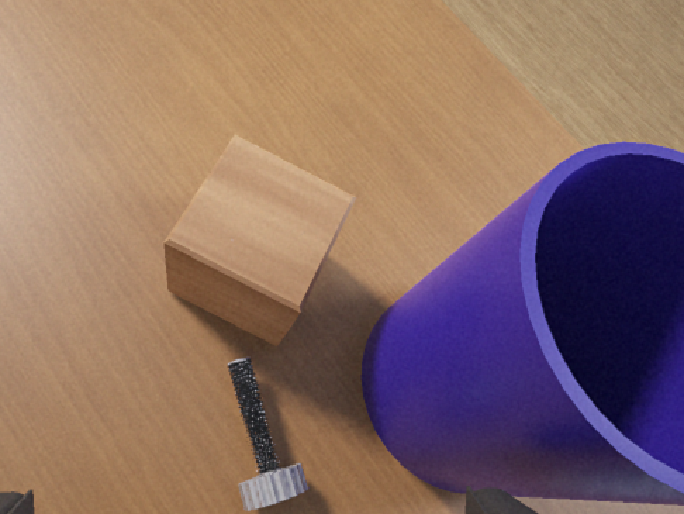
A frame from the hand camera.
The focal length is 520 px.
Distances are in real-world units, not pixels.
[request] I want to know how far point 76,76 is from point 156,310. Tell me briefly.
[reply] Straight-line distance, point 76,76 to point 156,310: 10 cm.
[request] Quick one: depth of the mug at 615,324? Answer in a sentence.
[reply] The z-distance from the camera to the mug at 615,324 is 16 cm.
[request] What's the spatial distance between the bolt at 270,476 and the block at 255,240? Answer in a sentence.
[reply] The distance from the bolt at 270,476 to the block at 255,240 is 6 cm.
